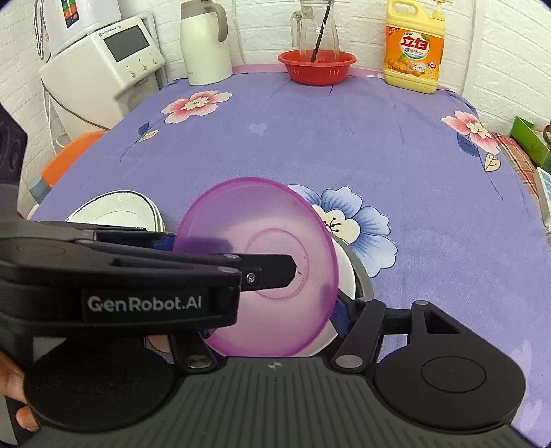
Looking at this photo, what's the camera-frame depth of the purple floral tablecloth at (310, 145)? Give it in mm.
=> It's roughly 355 mm from the lens.
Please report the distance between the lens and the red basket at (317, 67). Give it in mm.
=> Close to 471 mm.
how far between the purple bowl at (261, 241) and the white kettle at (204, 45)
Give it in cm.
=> My estimate is 63.3 cm.
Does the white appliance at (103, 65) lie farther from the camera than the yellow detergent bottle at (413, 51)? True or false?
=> true
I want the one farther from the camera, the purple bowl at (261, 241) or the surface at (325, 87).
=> My answer is the surface at (325, 87).
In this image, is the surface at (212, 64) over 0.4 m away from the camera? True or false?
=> true
